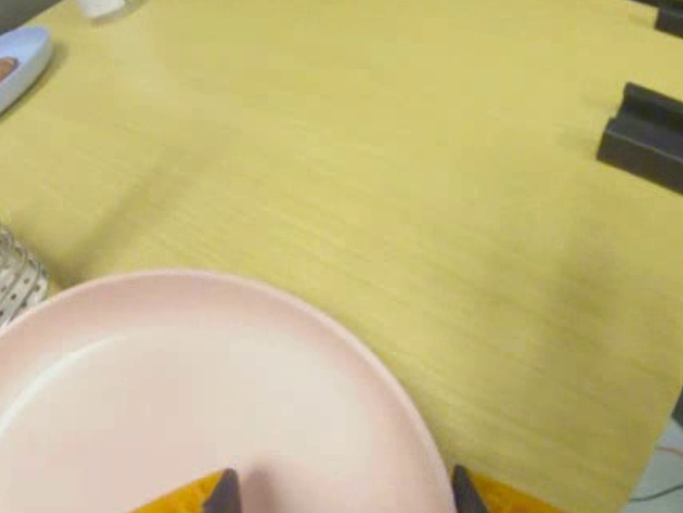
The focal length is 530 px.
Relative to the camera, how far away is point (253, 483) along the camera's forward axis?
6.26 inches

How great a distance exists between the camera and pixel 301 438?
16.5 cm

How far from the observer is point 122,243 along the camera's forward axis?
0.828 feet

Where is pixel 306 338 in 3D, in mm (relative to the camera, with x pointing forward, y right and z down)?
(176, -12, 32)

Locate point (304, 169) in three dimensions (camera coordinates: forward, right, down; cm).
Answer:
(26.3, -1.9, -5.1)

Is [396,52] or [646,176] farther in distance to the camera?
[396,52]

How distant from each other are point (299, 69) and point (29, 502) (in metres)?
0.316

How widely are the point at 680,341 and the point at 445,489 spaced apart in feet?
0.396

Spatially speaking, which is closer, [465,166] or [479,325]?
[479,325]

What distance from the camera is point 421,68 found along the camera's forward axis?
309 millimetres

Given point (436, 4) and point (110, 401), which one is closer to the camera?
point (110, 401)

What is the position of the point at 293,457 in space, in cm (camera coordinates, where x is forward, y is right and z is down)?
(16.2, -1.6, 7.6)

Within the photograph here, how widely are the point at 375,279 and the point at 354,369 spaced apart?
59mm

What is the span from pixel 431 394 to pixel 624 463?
0.077m

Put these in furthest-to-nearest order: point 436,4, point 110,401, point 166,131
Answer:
point 436,4
point 166,131
point 110,401

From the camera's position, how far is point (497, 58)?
308mm

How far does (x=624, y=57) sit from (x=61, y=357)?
15.08 inches

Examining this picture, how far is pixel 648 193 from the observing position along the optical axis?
0.222 metres

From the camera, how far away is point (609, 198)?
22.3cm

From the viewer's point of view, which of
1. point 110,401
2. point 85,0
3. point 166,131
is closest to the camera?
point 110,401

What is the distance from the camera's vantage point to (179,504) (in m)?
0.119

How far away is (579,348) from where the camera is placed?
0.181m

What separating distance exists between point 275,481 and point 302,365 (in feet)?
0.153
